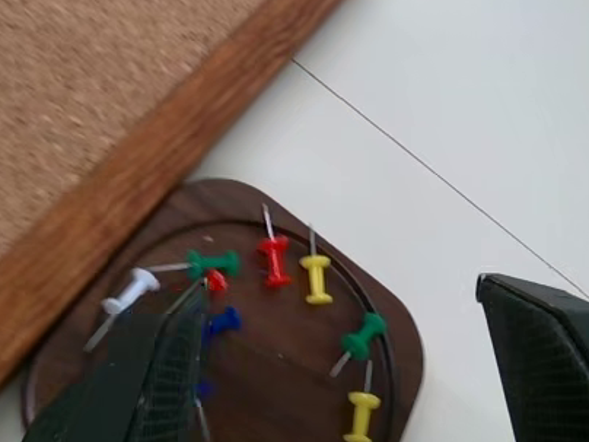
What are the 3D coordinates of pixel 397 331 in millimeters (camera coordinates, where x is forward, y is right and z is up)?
(171, 31, -33)

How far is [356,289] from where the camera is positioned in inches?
6.72

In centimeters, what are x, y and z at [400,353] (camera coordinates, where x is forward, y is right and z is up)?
(16.8, 3.1, -3.9)

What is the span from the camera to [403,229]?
0.205 meters

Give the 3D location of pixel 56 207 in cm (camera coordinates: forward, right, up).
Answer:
(13.6, -5.7, 0.3)

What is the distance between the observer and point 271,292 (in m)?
0.157

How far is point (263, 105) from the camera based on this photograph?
0.195 m

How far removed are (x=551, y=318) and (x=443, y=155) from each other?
0.531ft

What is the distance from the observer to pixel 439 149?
23.2 cm

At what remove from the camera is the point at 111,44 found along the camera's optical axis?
165 millimetres

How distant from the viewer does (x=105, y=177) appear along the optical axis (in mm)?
145

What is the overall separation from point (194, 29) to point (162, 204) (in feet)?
0.209

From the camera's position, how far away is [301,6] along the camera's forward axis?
205mm

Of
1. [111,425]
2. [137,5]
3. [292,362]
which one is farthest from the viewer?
[137,5]

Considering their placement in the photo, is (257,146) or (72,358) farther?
(257,146)

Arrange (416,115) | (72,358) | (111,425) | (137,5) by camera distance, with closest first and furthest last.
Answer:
1. (111,425)
2. (72,358)
3. (137,5)
4. (416,115)

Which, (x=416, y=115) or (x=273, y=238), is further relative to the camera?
(x=416, y=115)

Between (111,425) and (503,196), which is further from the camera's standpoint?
(503,196)

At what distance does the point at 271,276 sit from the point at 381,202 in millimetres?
65

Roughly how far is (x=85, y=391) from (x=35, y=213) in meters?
0.080

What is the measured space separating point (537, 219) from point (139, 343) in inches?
8.31

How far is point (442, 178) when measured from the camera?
0.746ft
